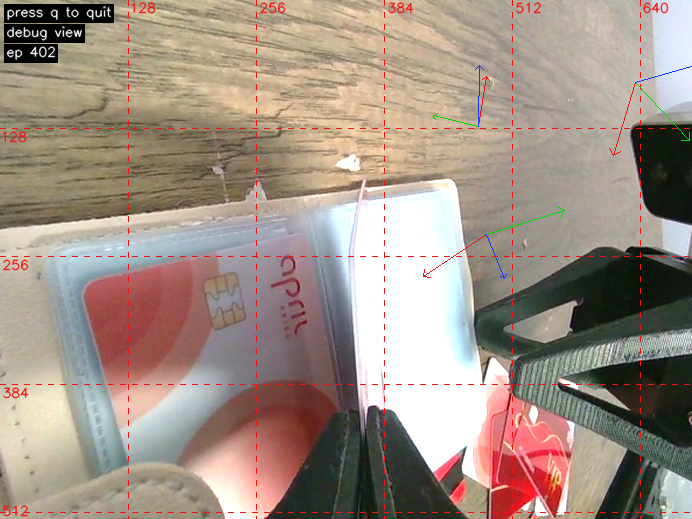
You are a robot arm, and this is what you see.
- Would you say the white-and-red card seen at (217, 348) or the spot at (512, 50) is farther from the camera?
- The spot at (512, 50) is further away.
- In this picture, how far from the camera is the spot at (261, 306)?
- The depth is 0.108 meters.
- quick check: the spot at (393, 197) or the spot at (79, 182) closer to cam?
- Going with the spot at (79, 182).
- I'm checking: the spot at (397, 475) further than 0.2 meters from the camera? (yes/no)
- no
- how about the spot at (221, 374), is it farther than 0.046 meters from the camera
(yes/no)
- yes
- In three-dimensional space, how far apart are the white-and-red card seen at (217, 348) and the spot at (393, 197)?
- About 0.079 meters apart.
